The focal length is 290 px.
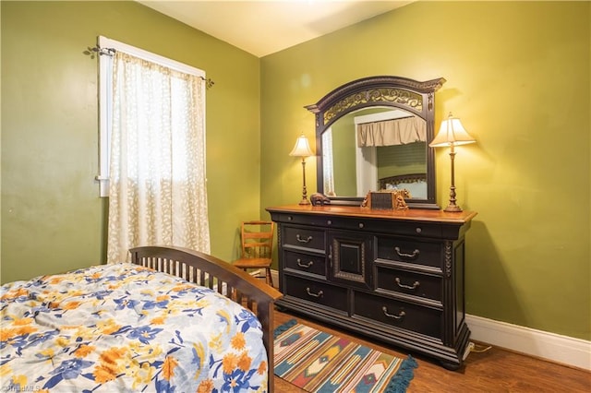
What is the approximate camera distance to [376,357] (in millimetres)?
1981

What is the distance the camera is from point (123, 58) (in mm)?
2297

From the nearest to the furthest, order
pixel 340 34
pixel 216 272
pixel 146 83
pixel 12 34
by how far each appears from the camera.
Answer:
pixel 216 272 → pixel 12 34 → pixel 146 83 → pixel 340 34

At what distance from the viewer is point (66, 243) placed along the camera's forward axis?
2090 millimetres

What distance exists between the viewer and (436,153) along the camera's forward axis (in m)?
2.36

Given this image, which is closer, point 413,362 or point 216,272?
point 216,272

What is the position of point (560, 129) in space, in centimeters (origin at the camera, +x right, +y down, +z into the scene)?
(174, -44, 192)

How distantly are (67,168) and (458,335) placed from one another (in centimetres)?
293

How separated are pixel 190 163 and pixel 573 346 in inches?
126

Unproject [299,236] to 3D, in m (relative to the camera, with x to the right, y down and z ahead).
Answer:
(0.04, 0.35, 2.54)

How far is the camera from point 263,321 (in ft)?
4.29

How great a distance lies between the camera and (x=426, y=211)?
2213mm

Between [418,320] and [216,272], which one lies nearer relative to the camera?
[216,272]

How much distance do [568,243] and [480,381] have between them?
107 cm

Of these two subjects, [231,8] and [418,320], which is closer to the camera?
[418,320]

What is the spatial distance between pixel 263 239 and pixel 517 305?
2.43 meters

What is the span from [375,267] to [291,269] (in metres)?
0.80

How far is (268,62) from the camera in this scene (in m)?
3.48

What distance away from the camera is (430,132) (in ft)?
7.64

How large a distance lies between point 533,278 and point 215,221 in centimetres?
274

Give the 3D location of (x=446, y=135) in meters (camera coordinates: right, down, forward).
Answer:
(1.08, -0.44, 2.09)

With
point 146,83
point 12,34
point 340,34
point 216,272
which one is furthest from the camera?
point 340,34

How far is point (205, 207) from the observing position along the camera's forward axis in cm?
287
